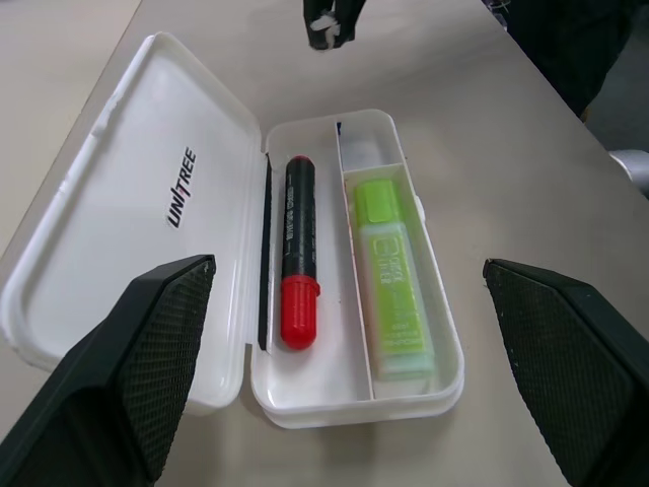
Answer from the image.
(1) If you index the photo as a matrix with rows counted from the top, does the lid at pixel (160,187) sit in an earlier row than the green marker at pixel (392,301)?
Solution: yes
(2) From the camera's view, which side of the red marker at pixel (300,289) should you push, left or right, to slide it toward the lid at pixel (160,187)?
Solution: right
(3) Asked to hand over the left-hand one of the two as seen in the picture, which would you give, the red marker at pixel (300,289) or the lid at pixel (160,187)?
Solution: the lid
